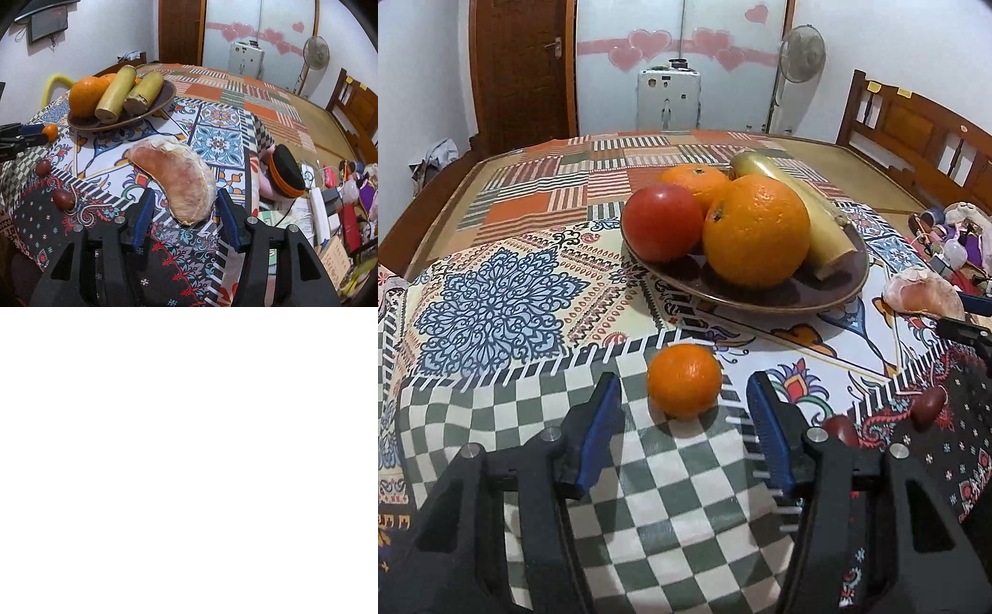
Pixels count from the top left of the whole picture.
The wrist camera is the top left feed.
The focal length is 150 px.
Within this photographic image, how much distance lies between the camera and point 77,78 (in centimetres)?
104.7

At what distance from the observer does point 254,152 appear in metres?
0.168

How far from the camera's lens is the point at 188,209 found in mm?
110

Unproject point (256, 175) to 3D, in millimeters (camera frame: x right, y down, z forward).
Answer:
(79, 20, 146)

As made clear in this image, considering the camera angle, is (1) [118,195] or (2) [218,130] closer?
(1) [118,195]

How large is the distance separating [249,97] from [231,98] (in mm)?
143

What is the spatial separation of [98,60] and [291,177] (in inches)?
76.79

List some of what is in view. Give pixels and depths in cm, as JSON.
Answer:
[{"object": "pale pink peeled pomelo wedge", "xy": [176, 183], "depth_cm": 12.3}]

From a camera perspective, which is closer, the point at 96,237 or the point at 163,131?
the point at 96,237

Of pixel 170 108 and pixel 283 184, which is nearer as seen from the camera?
pixel 170 108

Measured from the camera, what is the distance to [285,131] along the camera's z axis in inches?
21.03

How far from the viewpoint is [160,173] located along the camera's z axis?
13.4 centimetres

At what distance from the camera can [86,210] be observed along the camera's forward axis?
110 mm

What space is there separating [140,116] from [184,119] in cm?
6.9

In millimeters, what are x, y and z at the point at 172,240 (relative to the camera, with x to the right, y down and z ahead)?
(-10, 66, 102)

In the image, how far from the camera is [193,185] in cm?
11.6

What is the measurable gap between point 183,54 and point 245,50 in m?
1.431

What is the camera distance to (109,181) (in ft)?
0.445
